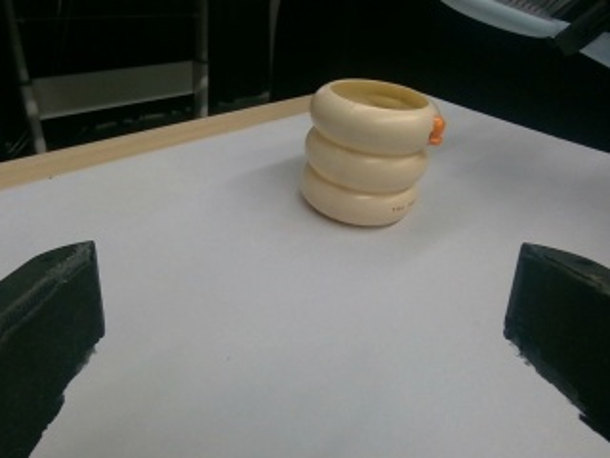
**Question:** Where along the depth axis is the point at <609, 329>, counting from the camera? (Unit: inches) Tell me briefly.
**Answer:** The point at <609, 329> has a depth from the camera of 2.9 in.

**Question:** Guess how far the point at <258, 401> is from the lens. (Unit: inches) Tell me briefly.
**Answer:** The distance from the camera to the point at <258, 401> is 8.2 in.

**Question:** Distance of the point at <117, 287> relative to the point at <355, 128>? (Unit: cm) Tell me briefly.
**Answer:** The point at <355, 128> and the point at <117, 287> sit about 19.7 cm from each other.

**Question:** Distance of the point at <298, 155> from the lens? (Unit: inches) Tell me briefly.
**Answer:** The depth of the point at <298, 155> is 18.0 in.

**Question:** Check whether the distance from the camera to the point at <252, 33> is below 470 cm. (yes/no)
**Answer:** yes

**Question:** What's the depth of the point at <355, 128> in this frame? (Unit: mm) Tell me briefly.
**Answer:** In this image, the depth of the point at <355, 128> is roughly 305 mm.

